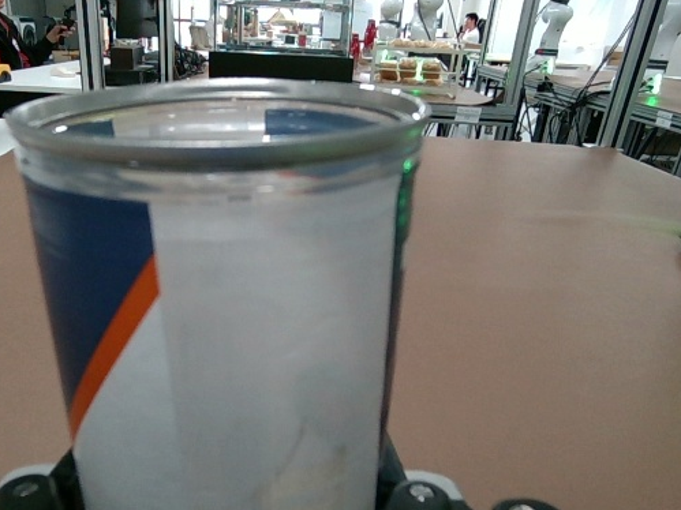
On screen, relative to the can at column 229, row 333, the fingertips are lower.
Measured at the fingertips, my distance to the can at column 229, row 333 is 0.094 m.
